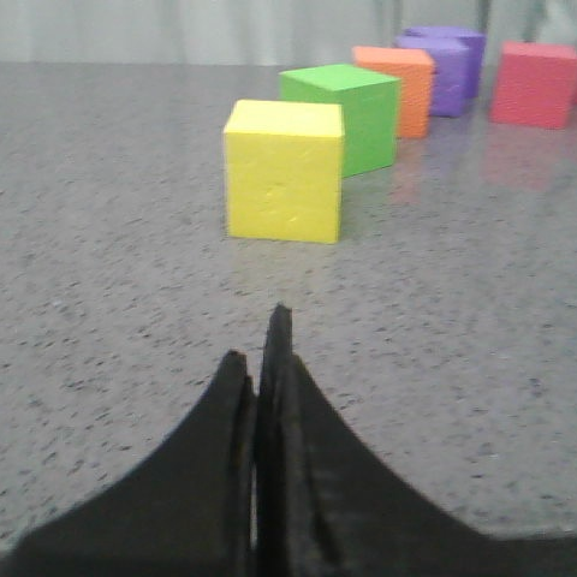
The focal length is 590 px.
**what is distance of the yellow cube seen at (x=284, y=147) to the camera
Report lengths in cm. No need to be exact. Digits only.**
30

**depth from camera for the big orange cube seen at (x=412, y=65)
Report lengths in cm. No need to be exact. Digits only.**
45

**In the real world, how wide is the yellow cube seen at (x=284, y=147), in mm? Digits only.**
58

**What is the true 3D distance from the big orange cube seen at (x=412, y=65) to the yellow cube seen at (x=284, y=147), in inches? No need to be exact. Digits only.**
8

